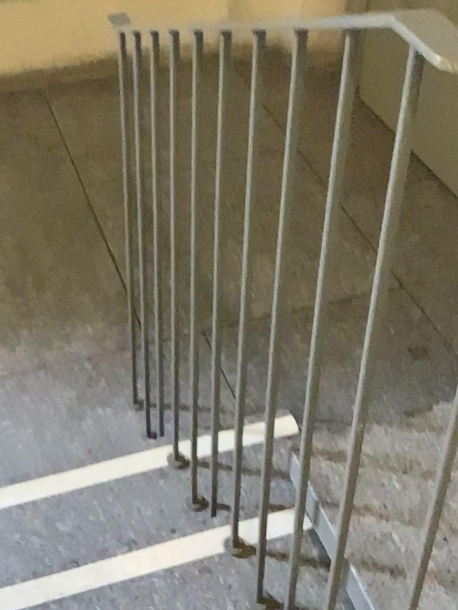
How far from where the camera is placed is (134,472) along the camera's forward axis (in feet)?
6.98

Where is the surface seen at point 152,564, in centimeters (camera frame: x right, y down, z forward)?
(-13, 44, 175)

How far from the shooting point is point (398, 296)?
2686 millimetres

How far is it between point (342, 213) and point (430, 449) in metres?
1.34

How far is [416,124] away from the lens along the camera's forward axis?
3.11m

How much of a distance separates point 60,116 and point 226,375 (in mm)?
1558

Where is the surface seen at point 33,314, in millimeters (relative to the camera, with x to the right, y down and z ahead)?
(-534, 28, 2673)

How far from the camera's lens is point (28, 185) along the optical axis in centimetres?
313

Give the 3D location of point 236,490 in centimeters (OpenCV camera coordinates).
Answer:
(1, 37, 204)

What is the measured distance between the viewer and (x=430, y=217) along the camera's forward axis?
3002mm

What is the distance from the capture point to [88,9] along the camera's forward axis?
3565 millimetres

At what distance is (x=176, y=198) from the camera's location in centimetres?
173

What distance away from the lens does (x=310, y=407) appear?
4.60ft

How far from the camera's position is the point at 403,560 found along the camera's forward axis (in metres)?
1.60
